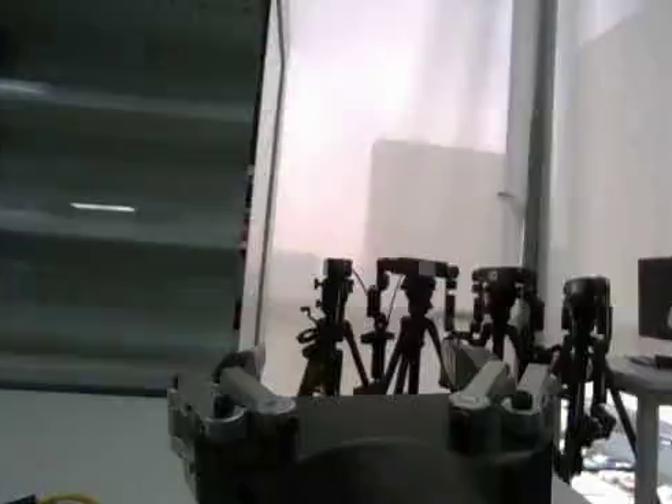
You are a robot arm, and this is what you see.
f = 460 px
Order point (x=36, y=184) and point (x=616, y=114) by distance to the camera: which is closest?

Point (x=36, y=184)

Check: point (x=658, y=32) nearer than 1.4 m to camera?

No

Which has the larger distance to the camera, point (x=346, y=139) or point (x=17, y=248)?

Point (x=346, y=139)

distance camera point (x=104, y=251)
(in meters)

1.50 m

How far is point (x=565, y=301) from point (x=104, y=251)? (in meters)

1.51 m

